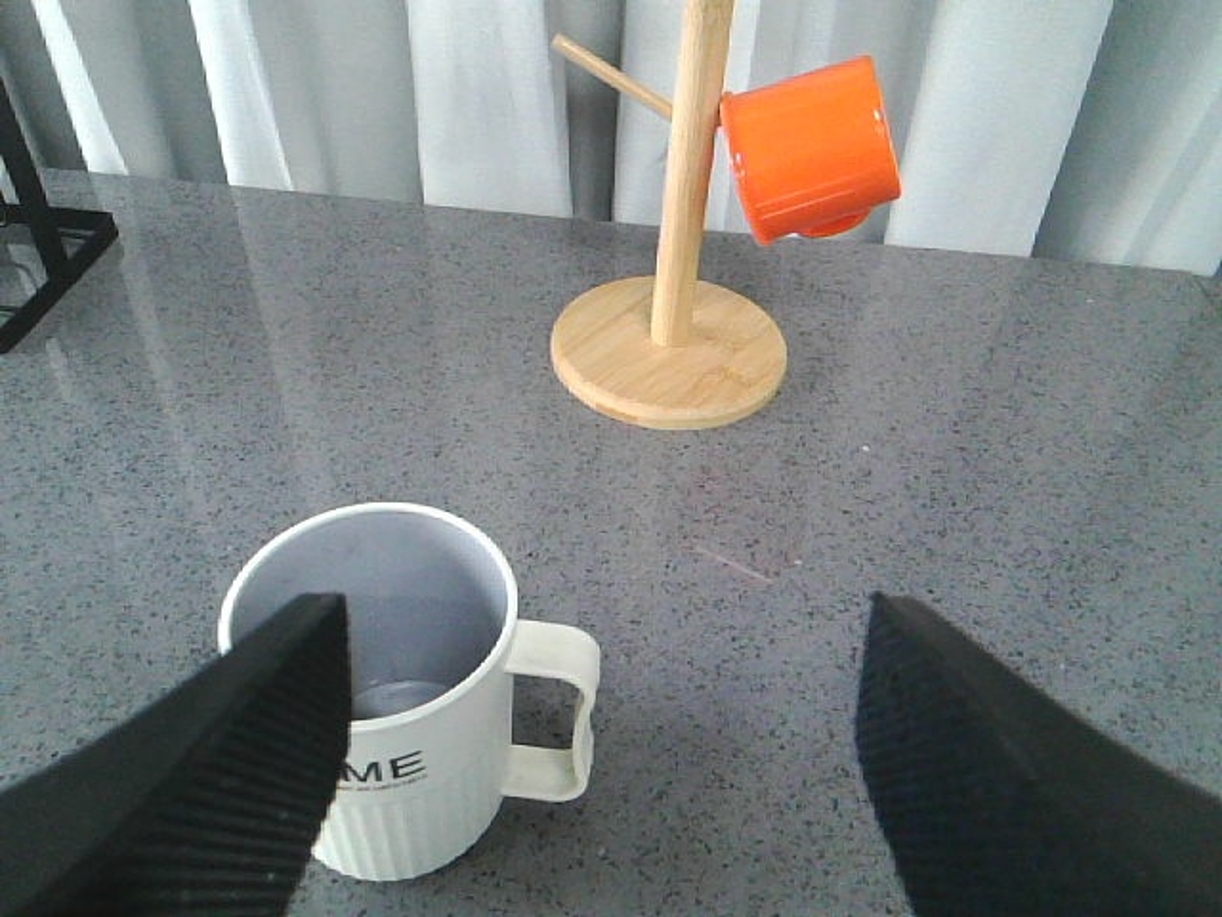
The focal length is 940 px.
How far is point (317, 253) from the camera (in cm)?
59.4
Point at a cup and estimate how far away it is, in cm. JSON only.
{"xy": [440, 639], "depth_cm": 33.2}
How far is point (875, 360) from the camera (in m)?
0.535
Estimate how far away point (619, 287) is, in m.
0.561
